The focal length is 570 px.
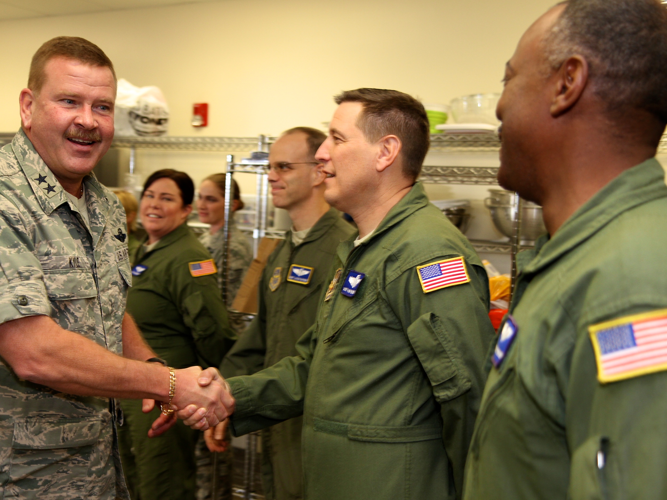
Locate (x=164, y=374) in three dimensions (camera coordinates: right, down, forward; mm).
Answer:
(-477, 352, 1608)

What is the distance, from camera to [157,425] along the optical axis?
6.38ft

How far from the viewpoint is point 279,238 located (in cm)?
342

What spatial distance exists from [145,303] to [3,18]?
4.89 m

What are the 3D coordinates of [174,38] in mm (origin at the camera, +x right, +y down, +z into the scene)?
(-1434, -1917, 5134)

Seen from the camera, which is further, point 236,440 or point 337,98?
point 236,440

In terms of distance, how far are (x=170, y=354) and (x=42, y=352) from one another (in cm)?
156

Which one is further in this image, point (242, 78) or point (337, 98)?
point (242, 78)

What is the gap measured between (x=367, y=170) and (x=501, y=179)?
2.47ft

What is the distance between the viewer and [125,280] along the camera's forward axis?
1699 millimetres

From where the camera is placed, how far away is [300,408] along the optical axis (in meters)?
1.76

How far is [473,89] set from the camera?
12.9ft

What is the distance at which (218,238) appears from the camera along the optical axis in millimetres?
4086

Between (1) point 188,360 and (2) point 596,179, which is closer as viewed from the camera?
(2) point 596,179

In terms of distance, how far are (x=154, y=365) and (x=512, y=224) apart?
7.23ft

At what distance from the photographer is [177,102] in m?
5.14

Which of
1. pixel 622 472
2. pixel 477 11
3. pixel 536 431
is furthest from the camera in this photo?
pixel 477 11

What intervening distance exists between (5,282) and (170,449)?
176cm

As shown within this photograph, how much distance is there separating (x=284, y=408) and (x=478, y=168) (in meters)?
2.05

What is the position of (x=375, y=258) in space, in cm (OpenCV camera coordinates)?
(12, 2, 154)

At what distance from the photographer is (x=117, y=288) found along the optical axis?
164cm

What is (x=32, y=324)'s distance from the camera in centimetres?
132

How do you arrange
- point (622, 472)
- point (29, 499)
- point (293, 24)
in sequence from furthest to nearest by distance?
point (293, 24) → point (29, 499) → point (622, 472)
